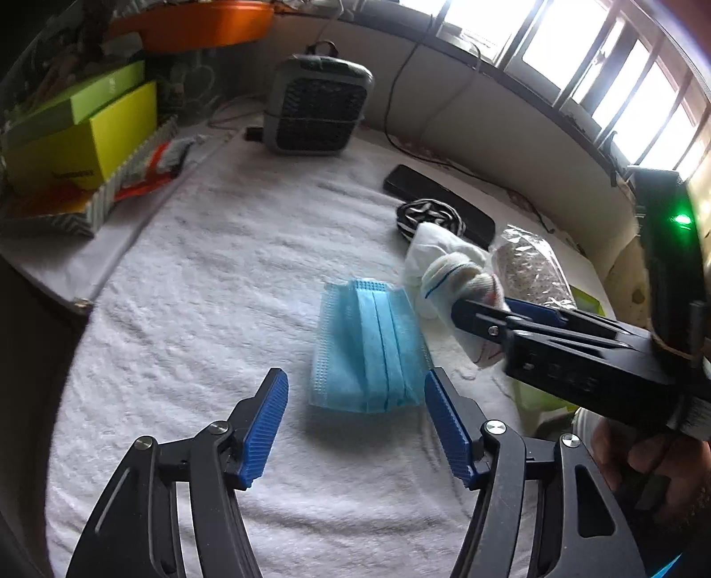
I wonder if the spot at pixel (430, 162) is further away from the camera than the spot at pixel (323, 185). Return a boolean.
true
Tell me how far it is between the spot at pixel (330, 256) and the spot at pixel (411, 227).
0.086 meters
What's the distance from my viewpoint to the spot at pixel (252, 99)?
0.387 meters
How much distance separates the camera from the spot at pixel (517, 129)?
0.383 meters
